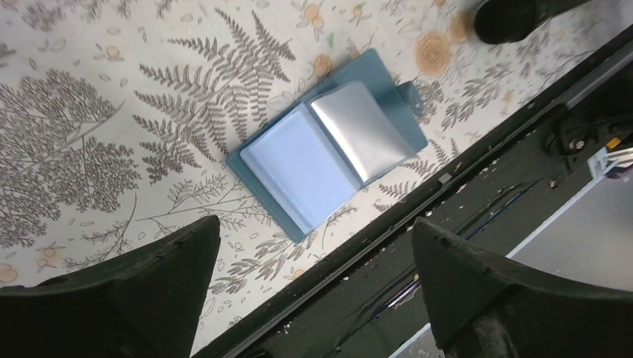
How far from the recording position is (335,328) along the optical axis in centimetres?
33.5

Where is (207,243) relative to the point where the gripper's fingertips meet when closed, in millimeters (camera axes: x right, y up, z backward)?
(-43, -6, 18)

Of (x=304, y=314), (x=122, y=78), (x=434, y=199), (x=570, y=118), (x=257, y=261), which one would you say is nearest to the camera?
(x=122, y=78)

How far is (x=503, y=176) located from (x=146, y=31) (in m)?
0.38

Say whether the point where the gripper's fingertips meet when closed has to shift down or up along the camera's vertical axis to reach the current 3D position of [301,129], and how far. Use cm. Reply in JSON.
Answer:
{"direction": "up", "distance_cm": 6.3}

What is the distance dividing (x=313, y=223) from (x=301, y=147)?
7.0 centimetres

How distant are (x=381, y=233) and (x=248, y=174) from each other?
15.5 cm

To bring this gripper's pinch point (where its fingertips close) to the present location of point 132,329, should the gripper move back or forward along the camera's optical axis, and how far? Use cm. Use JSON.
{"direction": "back", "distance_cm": 7.0}

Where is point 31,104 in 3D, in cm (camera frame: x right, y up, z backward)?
(-19.8, 5.4, -21.9)

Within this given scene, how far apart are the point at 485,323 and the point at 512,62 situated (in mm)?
355

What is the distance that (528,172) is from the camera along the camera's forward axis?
38.2cm

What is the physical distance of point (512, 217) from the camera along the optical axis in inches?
15.20

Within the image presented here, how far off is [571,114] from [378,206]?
268mm

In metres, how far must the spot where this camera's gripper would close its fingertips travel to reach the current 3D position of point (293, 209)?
0.14

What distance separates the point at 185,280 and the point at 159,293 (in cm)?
1.8

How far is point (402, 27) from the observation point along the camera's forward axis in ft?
0.97

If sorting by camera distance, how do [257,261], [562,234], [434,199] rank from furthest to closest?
[562,234], [434,199], [257,261]

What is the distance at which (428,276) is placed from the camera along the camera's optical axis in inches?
4.91

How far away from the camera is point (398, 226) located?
34.3 cm

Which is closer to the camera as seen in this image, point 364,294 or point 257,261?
point 257,261

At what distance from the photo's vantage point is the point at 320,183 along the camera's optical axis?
0.933 feet

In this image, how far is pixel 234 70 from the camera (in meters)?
0.26

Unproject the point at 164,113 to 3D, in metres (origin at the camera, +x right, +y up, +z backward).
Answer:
(-0.119, 0.053, -0.247)

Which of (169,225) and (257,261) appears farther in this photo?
(257,261)

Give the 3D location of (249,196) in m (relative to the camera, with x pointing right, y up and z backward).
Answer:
(-0.060, -0.012, -0.281)

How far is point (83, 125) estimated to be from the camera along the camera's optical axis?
23.1 centimetres

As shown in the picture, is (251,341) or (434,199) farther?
(434,199)
